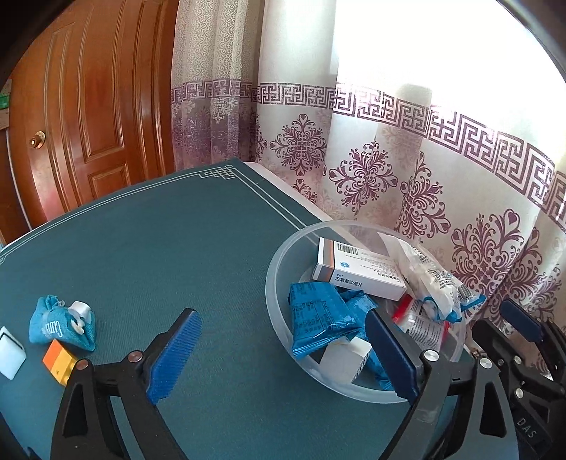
> Could you figure out which of the white medicine box at column 357, row 270 and the worktop at column 169, row 255 is farther away?
The worktop, by depth.
> For this image, determine the depth of the blue packet at column 320, row 320.
Maybe 6 in.
> Please tell me the depth of the spot at column 353, row 231 as seen from the camera.
It's roughly 11 in from the lens.
> From where the camera is, is the white roll at column 429, row 283 the more distant one compared to the small white block at column 345, row 356? True or false?
true
> Tell me how far it is between the white medicine box at column 357, row 270 and the worktop at column 169, row 255.
About 9 in apart.
> Tell me whether the spot at column 357, row 328 is closer to the camera than the spot at column 167, row 125. True or false?
true
> Estimate the true distance between the small white block at column 345, row 356 and the white roll at column 429, row 283.
The distance is about 4 in.
